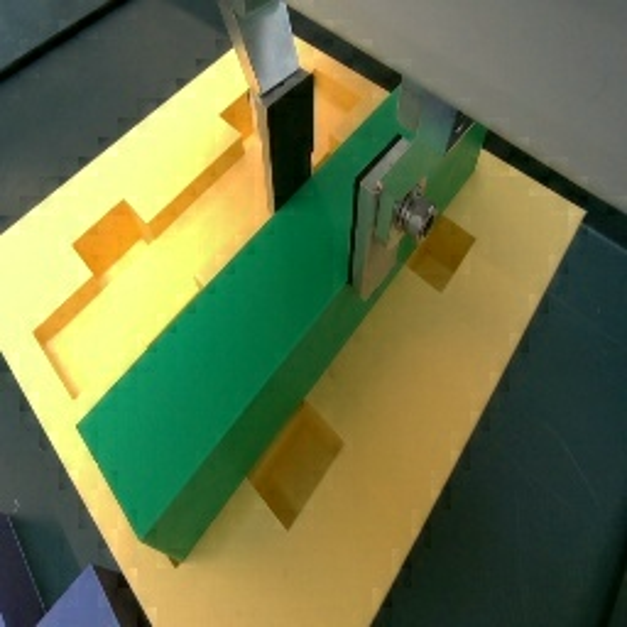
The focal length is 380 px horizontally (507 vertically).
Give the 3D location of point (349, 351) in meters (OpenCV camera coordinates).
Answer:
(0.018, 0.012, 0.164)

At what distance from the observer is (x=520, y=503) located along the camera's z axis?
186 millimetres

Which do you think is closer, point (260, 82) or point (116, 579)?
point (260, 82)

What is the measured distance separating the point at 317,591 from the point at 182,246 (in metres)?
0.144

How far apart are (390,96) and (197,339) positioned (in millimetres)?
123

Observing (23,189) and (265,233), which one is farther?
(23,189)

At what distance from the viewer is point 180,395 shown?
0.384 ft

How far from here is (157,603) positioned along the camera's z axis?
129mm

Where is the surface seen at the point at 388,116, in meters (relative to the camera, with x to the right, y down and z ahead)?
(0.037, -0.067, 0.172)

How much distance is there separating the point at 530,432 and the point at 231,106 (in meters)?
0.225

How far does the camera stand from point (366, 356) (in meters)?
0.163

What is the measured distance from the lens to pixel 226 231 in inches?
8.27

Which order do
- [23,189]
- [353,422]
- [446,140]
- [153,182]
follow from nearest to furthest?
[446,140], [353,422], [153,182], [23,189]

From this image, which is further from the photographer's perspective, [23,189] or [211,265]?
[23,189]

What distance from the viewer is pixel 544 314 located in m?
0.229

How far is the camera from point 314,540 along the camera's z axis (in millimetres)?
135

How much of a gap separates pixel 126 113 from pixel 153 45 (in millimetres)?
81

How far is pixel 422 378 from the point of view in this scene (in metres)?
0.158

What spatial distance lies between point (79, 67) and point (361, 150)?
13.36 inches

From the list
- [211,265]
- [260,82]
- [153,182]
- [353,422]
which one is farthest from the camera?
[153,182]

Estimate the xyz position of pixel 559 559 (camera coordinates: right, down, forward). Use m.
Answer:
(0.118, 0.086, 0.176)

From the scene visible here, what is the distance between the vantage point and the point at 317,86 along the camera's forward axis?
0.852ft

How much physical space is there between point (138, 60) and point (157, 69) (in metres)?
0.026
